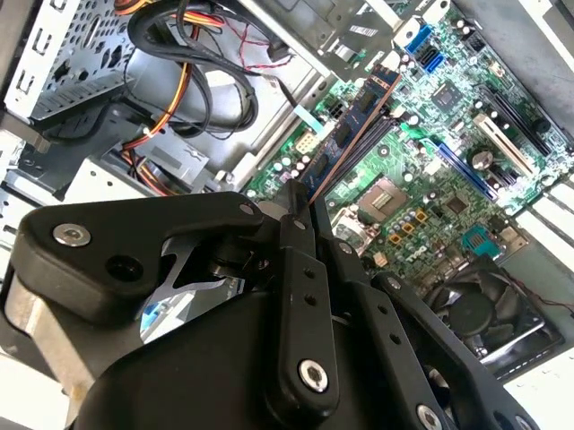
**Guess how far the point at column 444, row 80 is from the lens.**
Approximately 31 centimetres.

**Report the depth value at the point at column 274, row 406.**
The camera is 6 centimetres from the point at column 274, row 406.

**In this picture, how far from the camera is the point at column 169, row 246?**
Looks like 9 centimetres.

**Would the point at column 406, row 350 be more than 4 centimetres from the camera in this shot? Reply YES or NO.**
YES.

